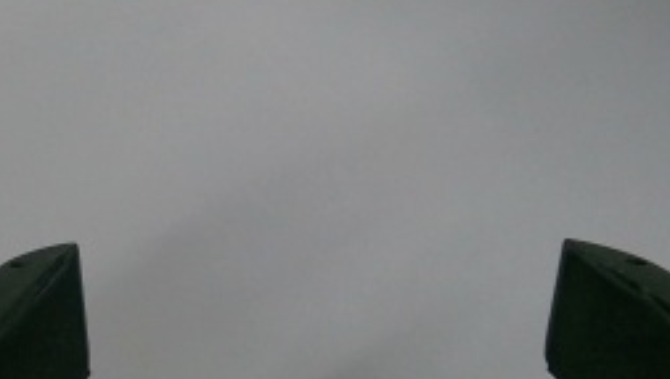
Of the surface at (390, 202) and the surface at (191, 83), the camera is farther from the surface at (191, 83).
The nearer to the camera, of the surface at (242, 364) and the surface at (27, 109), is the surface at (242, 364).
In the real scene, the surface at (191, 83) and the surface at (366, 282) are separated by 11.2 cm, point to point.
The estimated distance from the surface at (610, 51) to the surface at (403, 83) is 7.0 cm.
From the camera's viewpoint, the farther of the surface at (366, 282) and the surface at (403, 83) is the surface at (403, 83).
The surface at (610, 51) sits 21.6 cm from the camera.
